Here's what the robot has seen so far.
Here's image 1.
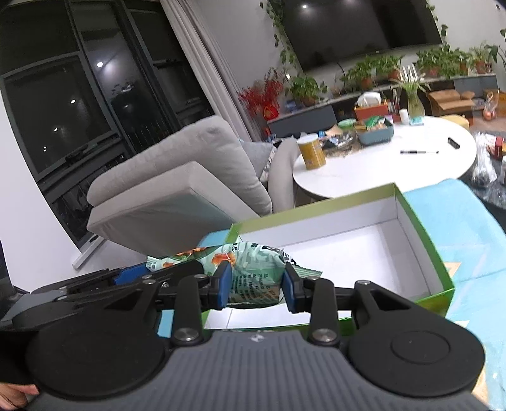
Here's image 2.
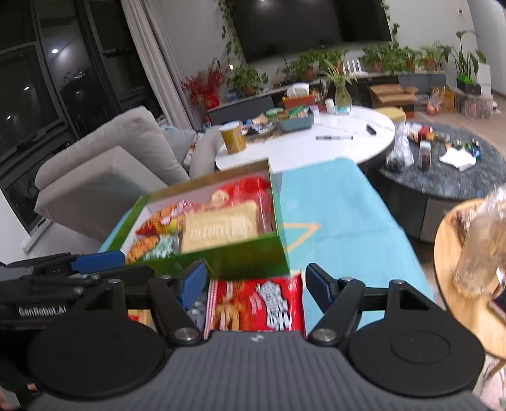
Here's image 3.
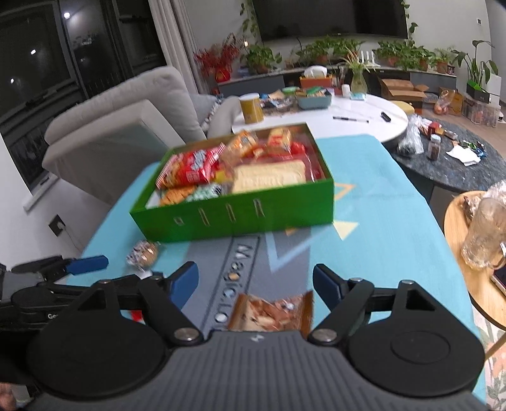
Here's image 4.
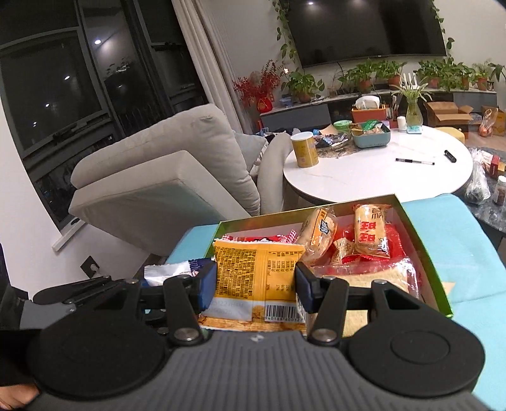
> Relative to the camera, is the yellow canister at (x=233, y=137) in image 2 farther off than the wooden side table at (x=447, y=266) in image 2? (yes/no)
yes
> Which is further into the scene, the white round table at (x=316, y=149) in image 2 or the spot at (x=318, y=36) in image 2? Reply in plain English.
It's the spot at (x=318, y=36) in image 2.
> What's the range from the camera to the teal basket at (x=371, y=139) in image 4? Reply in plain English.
The teal basket at (x=371, y=139) in image 4 sits about 0.793 metres away.
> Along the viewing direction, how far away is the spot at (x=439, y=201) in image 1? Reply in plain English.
That's 0.304 metres.
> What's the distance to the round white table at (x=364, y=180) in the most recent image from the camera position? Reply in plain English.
About 0.646 metres.
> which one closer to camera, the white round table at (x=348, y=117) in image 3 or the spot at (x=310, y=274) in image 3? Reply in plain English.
The spot at (x=310, y=274) in image 3 is closer to the camera.
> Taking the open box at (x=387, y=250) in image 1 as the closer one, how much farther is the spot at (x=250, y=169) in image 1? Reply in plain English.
Looks like 0.329 metres.
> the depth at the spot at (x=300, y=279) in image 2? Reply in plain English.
0.246 metres from the camera.
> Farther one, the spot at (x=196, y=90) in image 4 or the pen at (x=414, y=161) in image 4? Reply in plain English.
Farther: the spot at (x=196, y=90) in image 4
